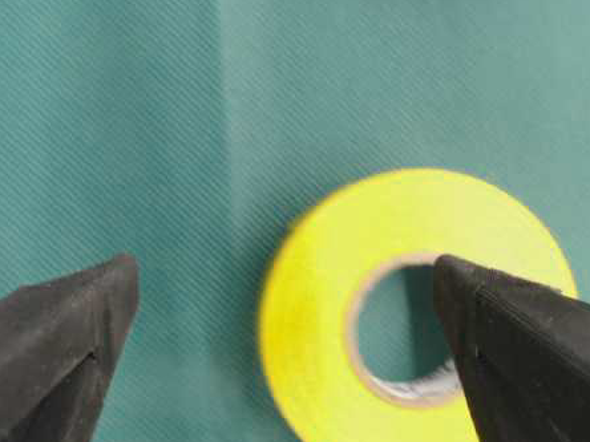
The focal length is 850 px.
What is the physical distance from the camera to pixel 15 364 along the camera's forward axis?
0.345ft

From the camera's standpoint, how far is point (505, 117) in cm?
21.5

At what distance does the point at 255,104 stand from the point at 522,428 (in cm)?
10.6

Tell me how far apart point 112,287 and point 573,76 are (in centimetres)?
13.4

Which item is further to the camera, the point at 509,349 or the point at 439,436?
the point at 439,436

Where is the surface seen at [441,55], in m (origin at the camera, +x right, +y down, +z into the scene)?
(0.036, -0.041, 0.213)

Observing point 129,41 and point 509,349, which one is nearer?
point 509,349

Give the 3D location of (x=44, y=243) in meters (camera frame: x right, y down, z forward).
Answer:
(-0.059, 0.005, 0.198)

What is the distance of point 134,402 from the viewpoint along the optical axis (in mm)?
200

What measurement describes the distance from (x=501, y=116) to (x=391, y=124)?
0.028 m

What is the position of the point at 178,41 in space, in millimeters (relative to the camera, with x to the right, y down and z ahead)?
(-28, -43, 204)

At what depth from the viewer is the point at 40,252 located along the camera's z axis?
198mm

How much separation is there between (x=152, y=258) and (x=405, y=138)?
69 mm

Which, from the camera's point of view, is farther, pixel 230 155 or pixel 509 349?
pixel 230 155

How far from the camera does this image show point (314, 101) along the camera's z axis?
0.209 metres

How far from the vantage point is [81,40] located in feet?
0.660

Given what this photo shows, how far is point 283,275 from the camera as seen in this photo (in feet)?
0.624

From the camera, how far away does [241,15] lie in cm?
20.7

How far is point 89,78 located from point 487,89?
9.8cm

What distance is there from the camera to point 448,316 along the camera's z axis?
0.521 ft

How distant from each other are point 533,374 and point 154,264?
4.24 inches
